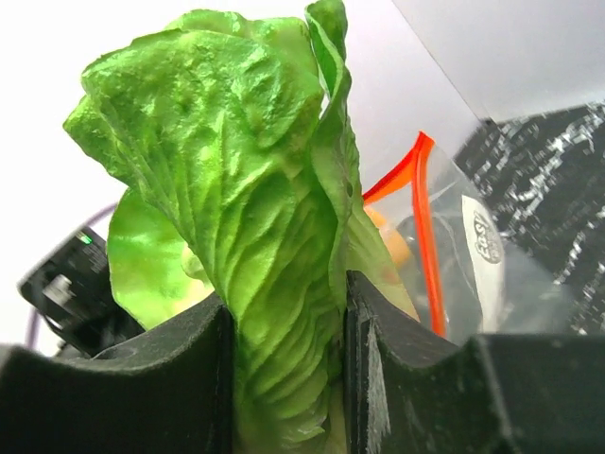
I want to know how far the surface at (x=492, y=175) is from the camera. A rough figure will do. Tell me briefly.
Answer: 0.70 m or so.
How far is the surface at (x=387, y=29) from me, looking through this camera? A rough figure will do. Answer in a sentence.
Answer: It's 0.81 m away.
Of the two, the surface at (x=252, y=69) and the surface at (x=40, y=237), which one is farther back? Answer in a sentence.
Answer: The surface at (x=40, y=237) sits farther back.
0.04 m: is the surface at (x=206, y=414) farther than that from the camera? Reply YES or NO.
Answer: YES
need distance the surface at (x=206, y=414) to the surface at (x=252, y=69)
A rough figure will do. Tell me briefly.
Answer: Straight line: 0.07 m.
Estimate the distance from the camera to the surface at (x=299, y=431). A rough figure will do. Tell me briefly.
Answer: Approximately 0.11 m.
Check whether the distance from the camera to the surface at (x=199, y=326) exceeds 0.13 m. Reply YES or NO.
Answer: NO
In the actual world, the surface at (x=492, y=175) is how far from the surface at (x=299, y=431)? A rough figure will do. Tell me briefly.
Answer: ~0.69 m
